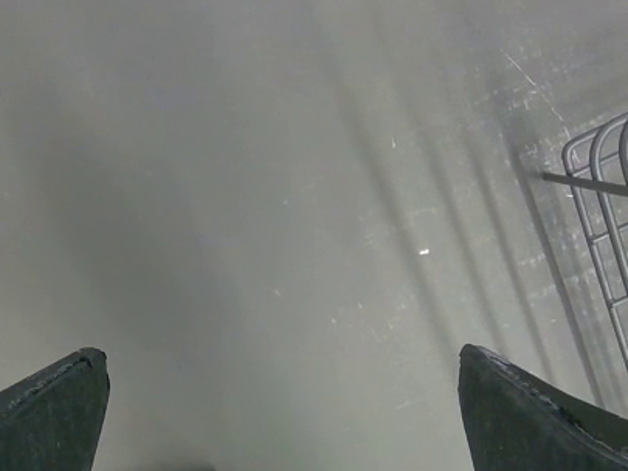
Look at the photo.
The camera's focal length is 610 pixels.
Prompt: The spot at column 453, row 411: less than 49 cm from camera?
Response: yes

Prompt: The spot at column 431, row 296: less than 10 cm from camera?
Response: no

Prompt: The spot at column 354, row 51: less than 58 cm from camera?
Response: yes

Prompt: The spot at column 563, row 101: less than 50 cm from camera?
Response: yes

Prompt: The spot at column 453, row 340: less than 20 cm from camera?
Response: no

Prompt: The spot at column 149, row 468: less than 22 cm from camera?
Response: no

